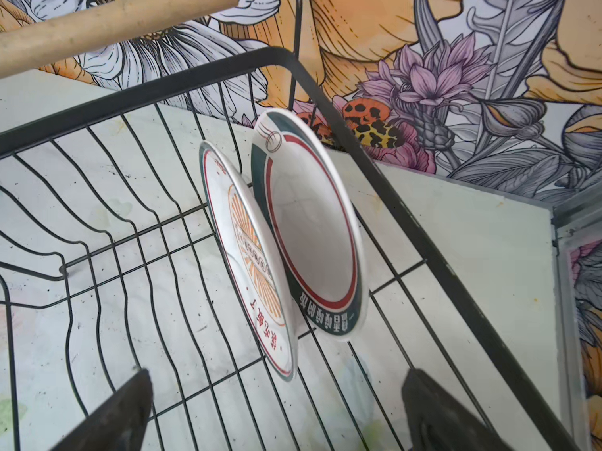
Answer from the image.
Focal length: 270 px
what depth is the dish rack seen at x=152, y=244 at
Measure in inches. 12.6 inches
Lining up with the wooden handle seen at x=4, y=52 — what's the left/right and up/down move for the gripper in inches? 6.1 inches left, 4.2 inches up
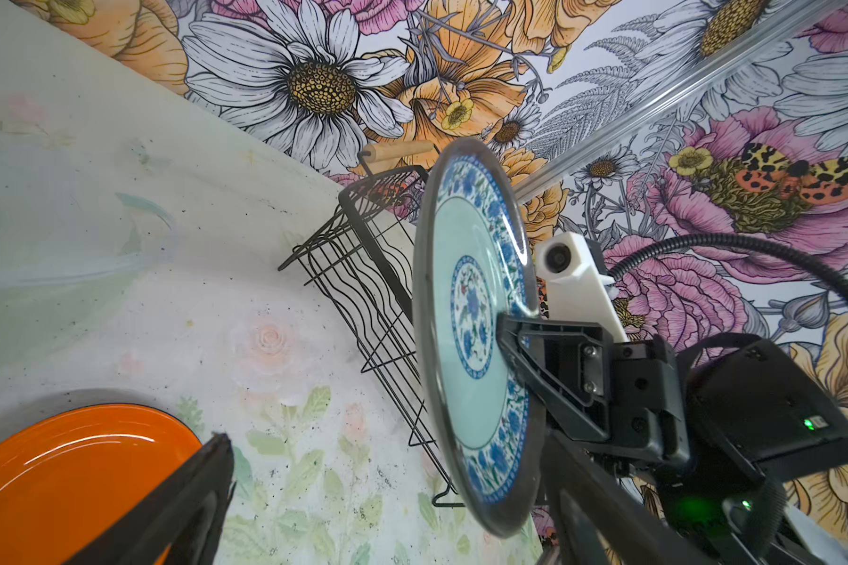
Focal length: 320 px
what depth is the orange plate seen at x=44, y=493 at
Measure in inches. 7.8 inches
Lining up with the orange plate seen at x=44, y=493 — what's the left/right and up/down move for the gripper in inches? 8.4 inches left, 4.6 inches down
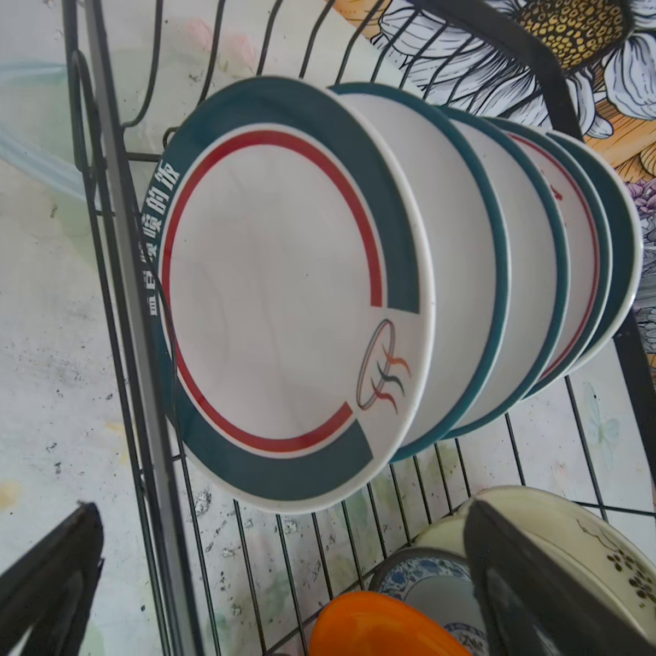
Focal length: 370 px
what depth is the orange plate seen at x=366, y=625 at
Measure in inches. 7.7 inches
Lining up with the orange plate seen at x=366, y=625 — what's the left/right and up/down move for the gripper in inches? 1.8 inches right, 5.4 inches down
